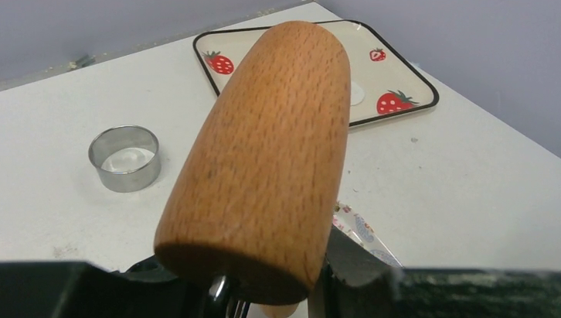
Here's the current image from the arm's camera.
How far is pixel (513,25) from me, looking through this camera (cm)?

52.0

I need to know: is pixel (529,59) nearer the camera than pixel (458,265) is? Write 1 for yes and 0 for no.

0

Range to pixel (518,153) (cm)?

50.4

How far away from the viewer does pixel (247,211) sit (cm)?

6.6

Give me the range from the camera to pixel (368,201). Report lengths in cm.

40.4

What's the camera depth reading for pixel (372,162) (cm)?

44.7

